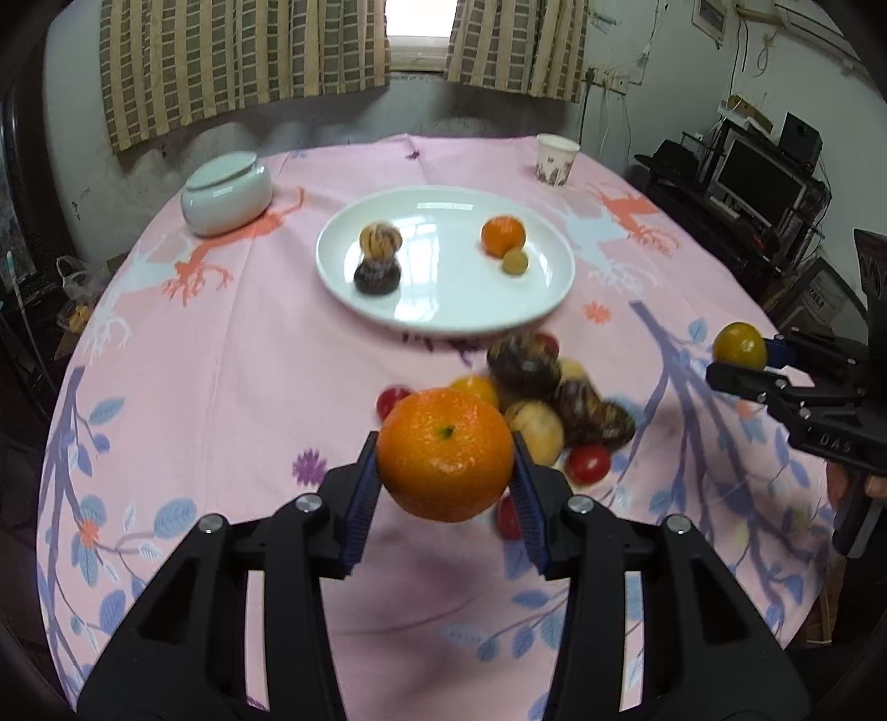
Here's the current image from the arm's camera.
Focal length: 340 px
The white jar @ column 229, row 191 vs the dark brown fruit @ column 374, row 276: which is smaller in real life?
dark brown fruit
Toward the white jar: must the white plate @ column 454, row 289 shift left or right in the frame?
left
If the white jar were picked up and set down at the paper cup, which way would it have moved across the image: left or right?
right
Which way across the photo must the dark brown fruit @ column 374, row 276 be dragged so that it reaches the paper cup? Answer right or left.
right
